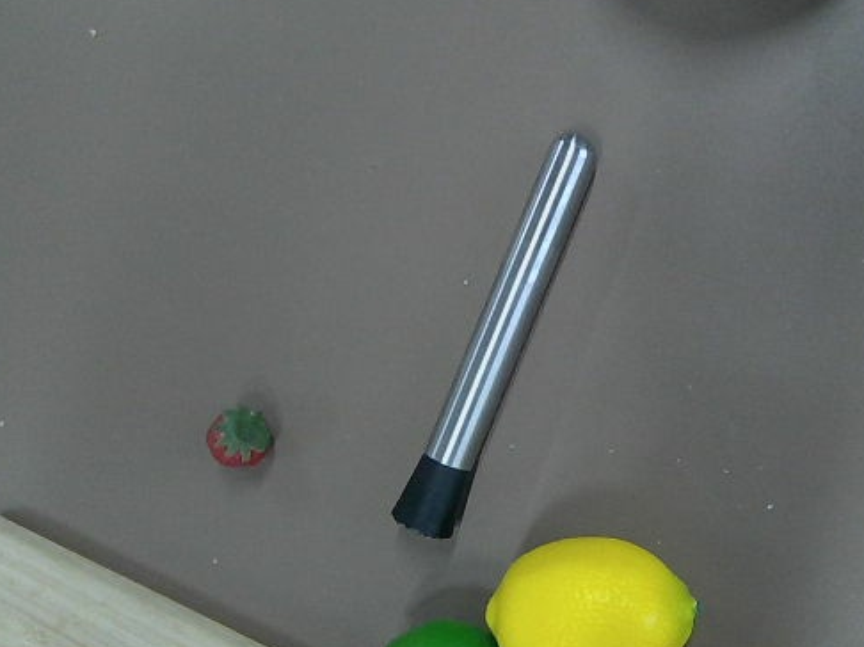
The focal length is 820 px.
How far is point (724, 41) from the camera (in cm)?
39.7
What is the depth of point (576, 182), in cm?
39.7
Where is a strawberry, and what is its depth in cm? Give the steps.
Position in the image: (239, 439)
Edges: (225, 411), (252, 465)
Apparent size = √((252 - 225)² + (465 - 411)²) = 60 px
Physical size ≈ 3.2 cm
Distance from the camera = focal length × physical size / apparent size = 820 × 3.2 / 60 = 43.7 cm
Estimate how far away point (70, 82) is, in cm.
51.2
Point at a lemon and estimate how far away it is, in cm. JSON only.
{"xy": [591, 617], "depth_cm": 33.7}
